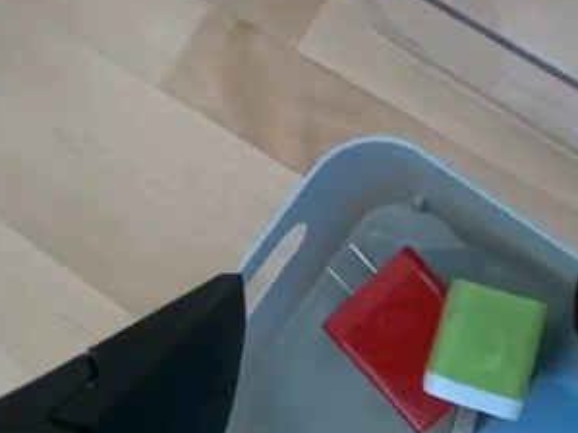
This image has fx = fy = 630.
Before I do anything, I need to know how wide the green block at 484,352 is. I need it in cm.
3.1
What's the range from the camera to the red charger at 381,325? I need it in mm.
234
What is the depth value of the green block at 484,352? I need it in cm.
19.7
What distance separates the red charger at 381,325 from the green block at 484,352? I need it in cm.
4.8
